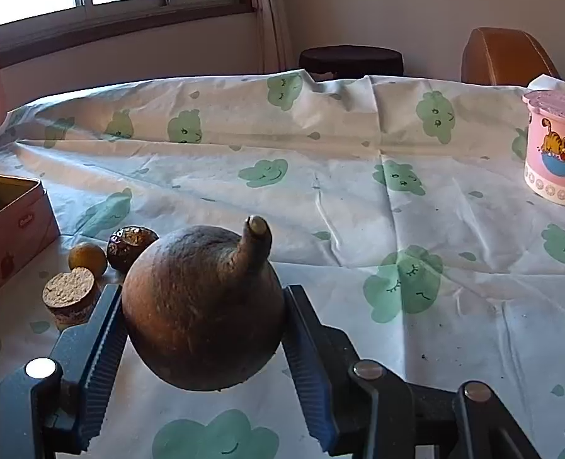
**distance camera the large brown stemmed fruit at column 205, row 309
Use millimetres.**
I'd estimate 92 millimetres.

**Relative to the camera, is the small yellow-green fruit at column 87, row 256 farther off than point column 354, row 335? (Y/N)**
Y

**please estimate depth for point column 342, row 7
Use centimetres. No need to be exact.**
Around 219 centimetres.

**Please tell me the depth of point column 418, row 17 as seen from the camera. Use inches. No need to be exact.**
Maybe 80 inches.

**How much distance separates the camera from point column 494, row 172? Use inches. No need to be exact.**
13 inches, roughly.

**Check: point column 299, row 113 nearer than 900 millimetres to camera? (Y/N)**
Y

